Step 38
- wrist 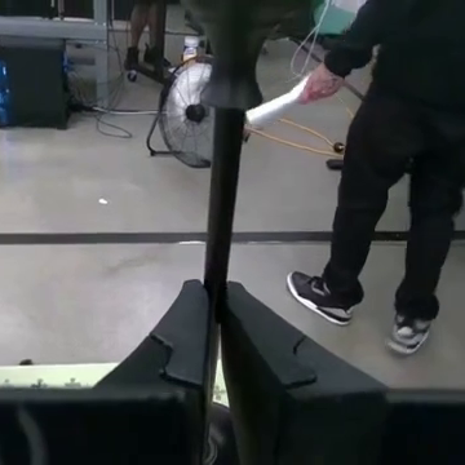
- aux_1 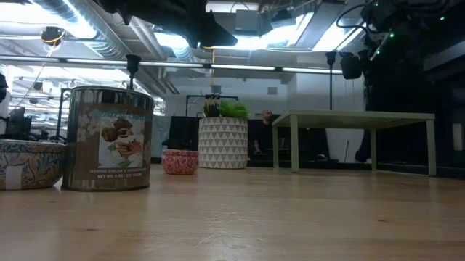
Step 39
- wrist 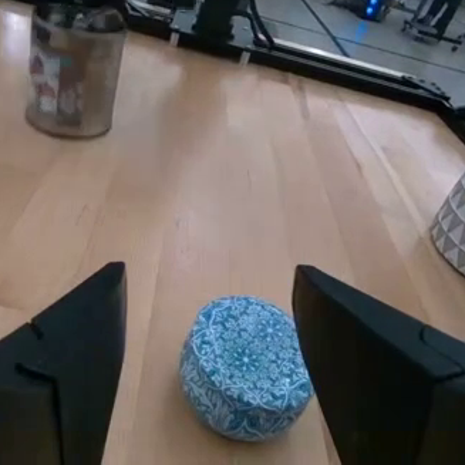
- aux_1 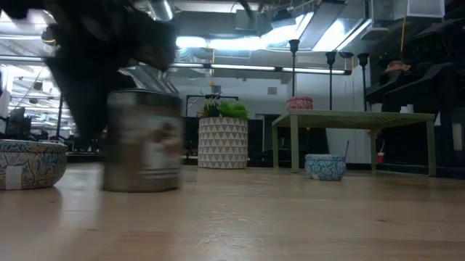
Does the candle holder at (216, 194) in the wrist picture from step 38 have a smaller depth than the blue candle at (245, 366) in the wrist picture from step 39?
yes
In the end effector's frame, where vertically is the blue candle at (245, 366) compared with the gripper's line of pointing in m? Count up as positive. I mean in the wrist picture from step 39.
-0.083
